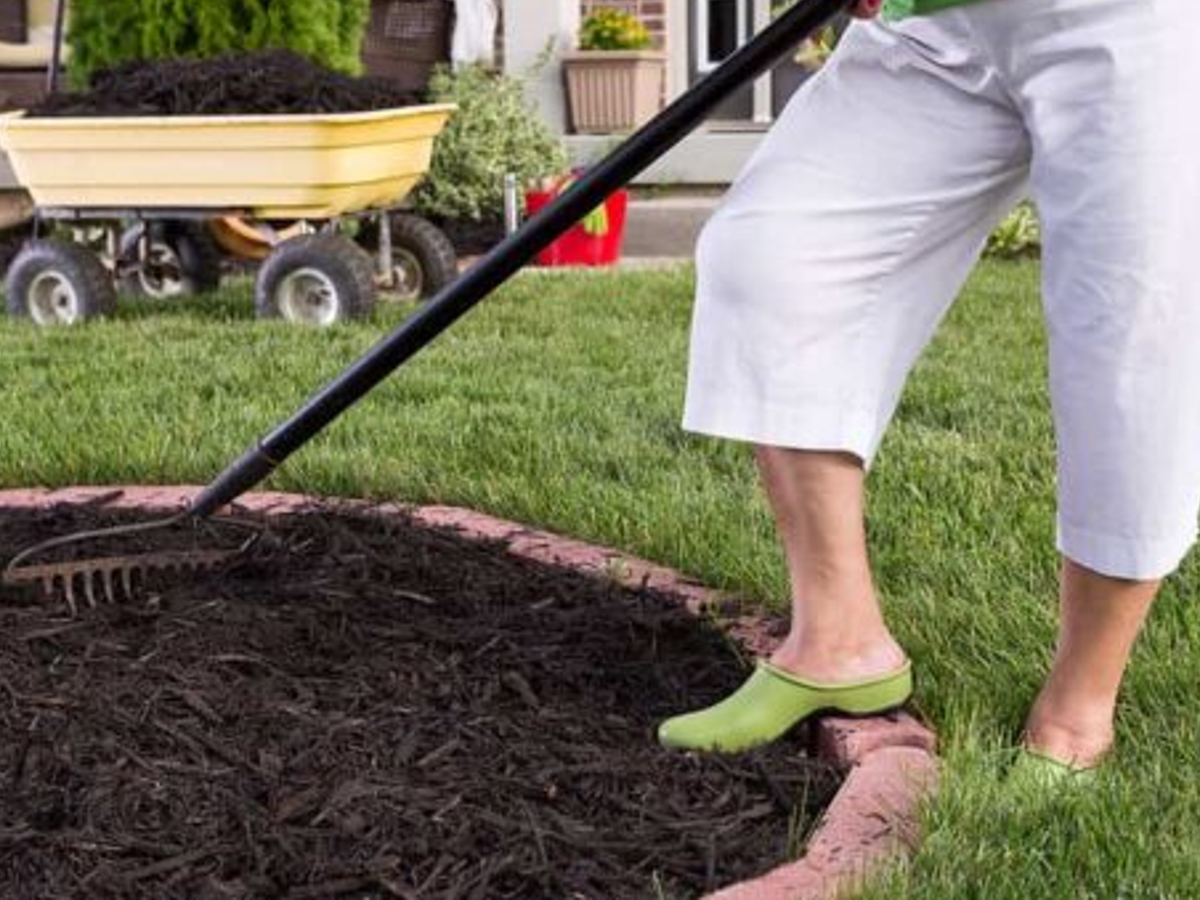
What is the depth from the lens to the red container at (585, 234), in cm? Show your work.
Opposite edges: (527, 202), (629, 202)
Real span parallel to the image plane ~ 33.8 cm
Span in pixels = 629 - 527 = 102 px
Focal length ~ 2070 px
Distance from the camera = focal length * real span / span in pixels = 2070 * 33.8 / 102 = 685.9 cm
